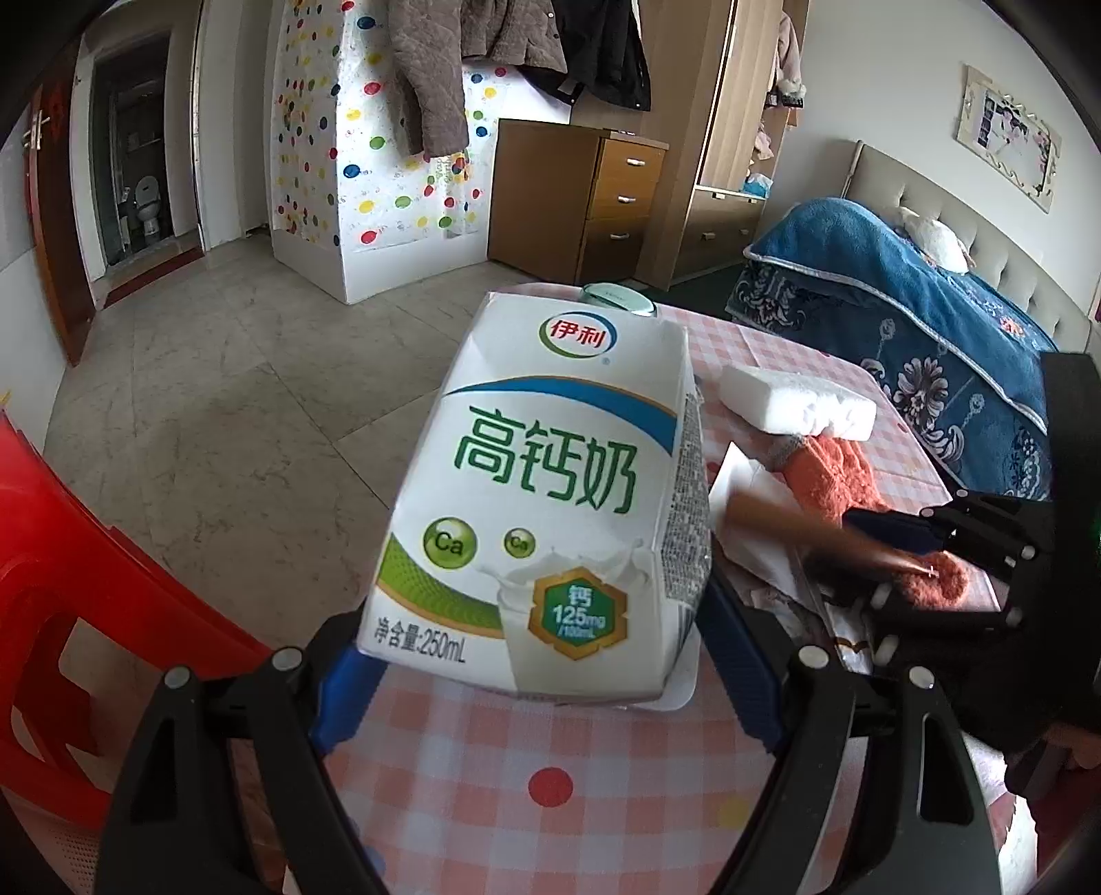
How broad is the white milk carton? (in mm) No need to be exact.
Answer: 73
Is the white milk carton farther from the camera than the table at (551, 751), or is it the other way around?
Answer: table
